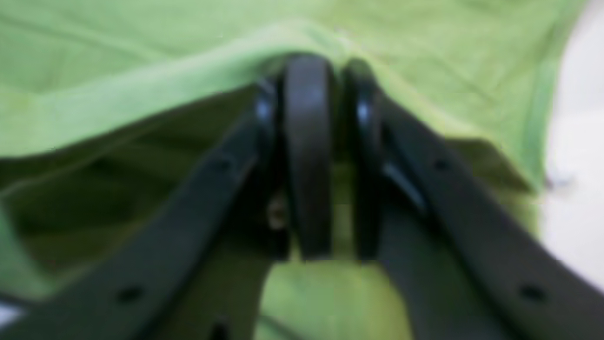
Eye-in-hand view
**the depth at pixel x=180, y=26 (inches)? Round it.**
Somewhere near 8 in.

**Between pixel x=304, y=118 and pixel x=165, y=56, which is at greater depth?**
Pixel x=165, y=56 is the more distant one.

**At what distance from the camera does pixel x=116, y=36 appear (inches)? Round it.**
Pixel x=116, y=36 sits about 7 in away.

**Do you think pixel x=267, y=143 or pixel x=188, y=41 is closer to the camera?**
Pixel x=267, y=143 is in front.

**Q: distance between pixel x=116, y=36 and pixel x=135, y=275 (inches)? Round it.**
approx 6 in

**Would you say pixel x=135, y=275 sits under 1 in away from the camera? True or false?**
false

